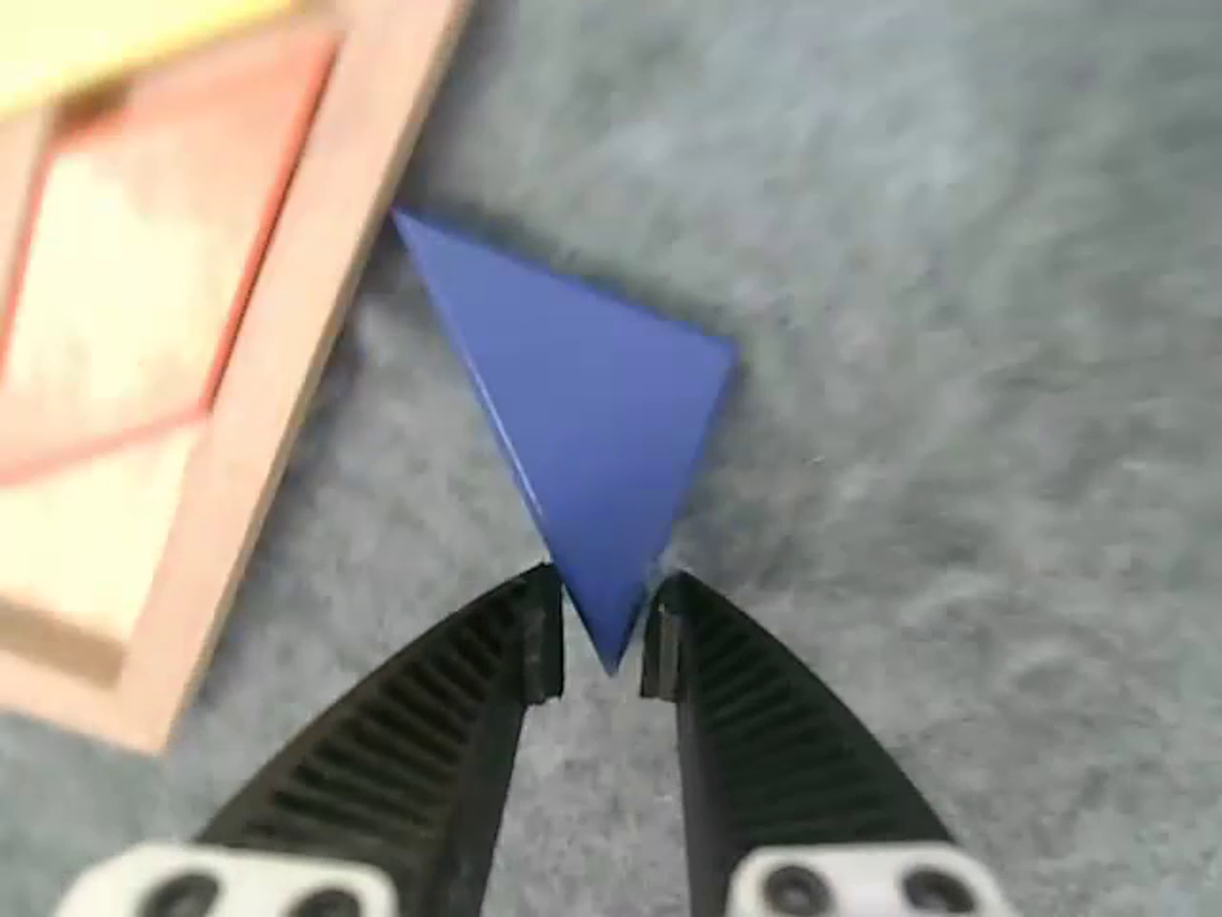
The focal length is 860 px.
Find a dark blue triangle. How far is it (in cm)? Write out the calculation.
Position in the image: (575, 409)
Edges: (500, 442), (723, 337)
Span in pixels = √((723 - 500)² + (442 - 337)²) = 246 px
Physical span ≈ 3.3 cm
Depth = focal length · physical span / span in pixels = 860 · 3.3 / 246 = 11.5 cm
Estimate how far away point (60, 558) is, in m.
0.134
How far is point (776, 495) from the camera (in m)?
0.137
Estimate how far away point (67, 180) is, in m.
0.108
